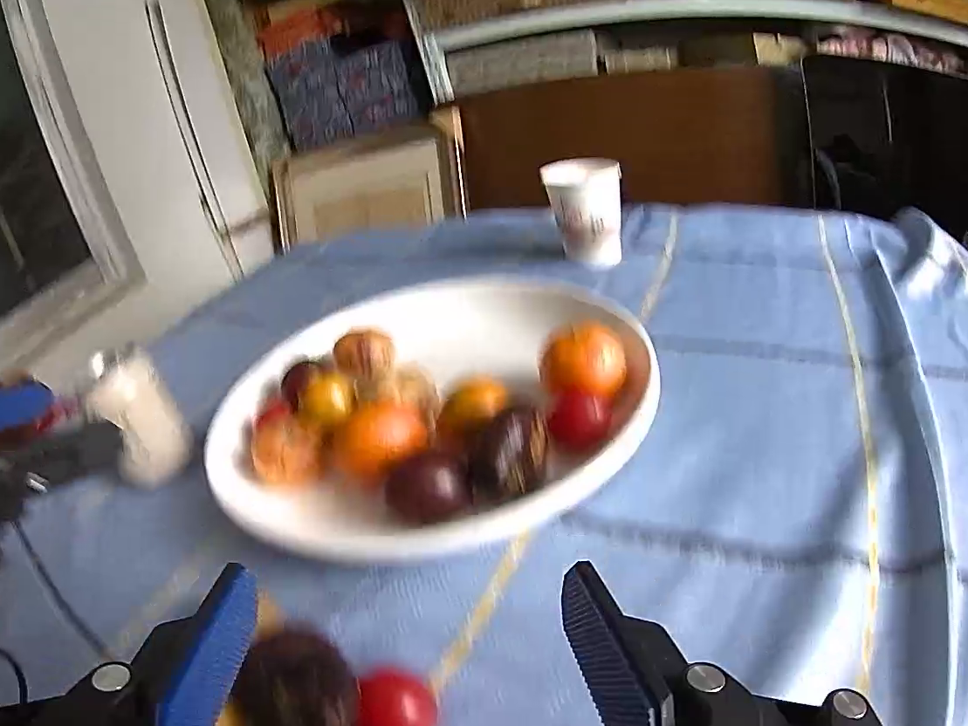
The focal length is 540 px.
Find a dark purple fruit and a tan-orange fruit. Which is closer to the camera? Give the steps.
Dark purple fruit: pixel (425, 489), depth ~ 22.2 cm
Tan-orange fruit: pixel (585, 359), depth ~ 25.8 cm
Comparison: 22.2 < 25.8
Closer to the camera: dark purple fruit
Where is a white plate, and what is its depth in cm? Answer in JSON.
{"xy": [459, 327], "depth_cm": 38.5}
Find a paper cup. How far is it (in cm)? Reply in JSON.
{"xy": [585, 186], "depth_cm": 40.6}
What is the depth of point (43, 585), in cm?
29.8
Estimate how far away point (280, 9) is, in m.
1.30
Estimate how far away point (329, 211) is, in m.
1.50
